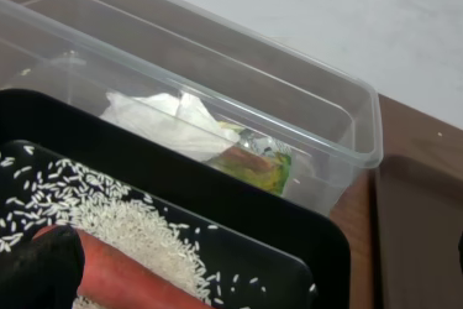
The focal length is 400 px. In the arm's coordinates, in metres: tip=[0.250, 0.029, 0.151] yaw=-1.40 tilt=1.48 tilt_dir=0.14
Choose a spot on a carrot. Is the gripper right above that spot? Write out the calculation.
Carrot: at (153, 288)
Where the gripper would land: below the picture
Gap right in the picture ≈ -0.014 m
Gap up in the picture ≈ 0.068 m
Picture right, in the arm's axes = (cos(yaw), sin(yaw)) = (cos(-1.40), sin(-1.40)) = (0.170, -0.985)
Picture up, in the arm's axes = (-sin(yaw), cos(yaw)) = (0.985, 0.170)
Move = gap right · picture right + gap up · picture up = -0.014 · (0.170, -0.985) + 0.068 · (0.985, 0.170) = (0.065, 0.025) m
New position = tip + move = (0.250, 0.029) + (0.065, 0.025) = (0.315, 0.054) m
Distance to move = √(0.065² + 0.025²) = 0.070 m
Lined up (within 0.02 m)? 0.070 ≥ 0.02, so no
